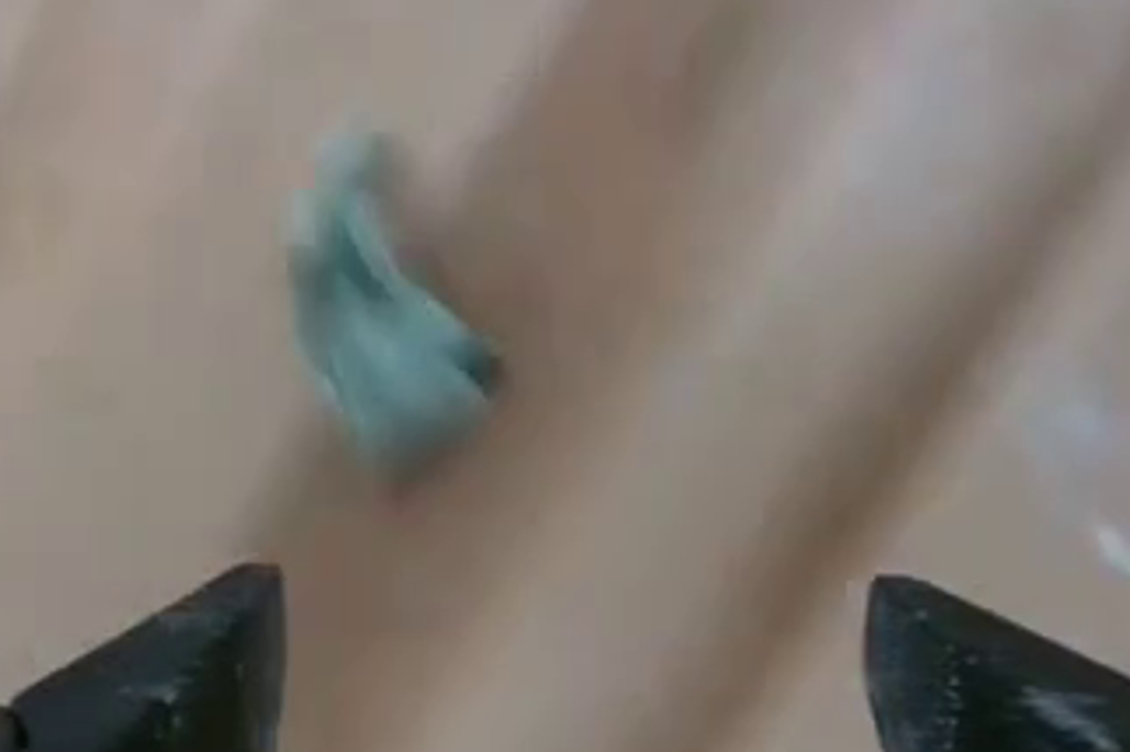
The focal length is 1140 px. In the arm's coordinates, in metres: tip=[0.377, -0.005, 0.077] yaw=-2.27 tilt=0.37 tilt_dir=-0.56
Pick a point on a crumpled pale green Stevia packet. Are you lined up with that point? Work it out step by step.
Crumpled pale green Stevia packet: at (383, 337)
Going straight down, the gripper lands at: (583, 565)
Error right in the image ≈ -0.032 m
Error up in the image ≈ 0.036 m
Image right, in the arm's axes = (cos(yaw), sin(yaw)) = (cos(-2.27), sin(-2.27)) = (-0.644, -0.765)
Image up, in the arm's axes = (-sin(yaw), cos(yaw)) = (0.765, -0.644)
Move = error right × image right + error up × image up = -0.032 × (-0.644, -0.765) + 0.036 × (0.765, -0.644) = (0.048, 0.001) m
Target = tip + move = (0.377, -0.005) + (0.048, 0.001) = (0.425, -0.004) m
Length of the move = √(0.048² + 0.001²) = 0.048 m
Lined up (within 0.02 m)? 0.048 ≥ 0.02, so no
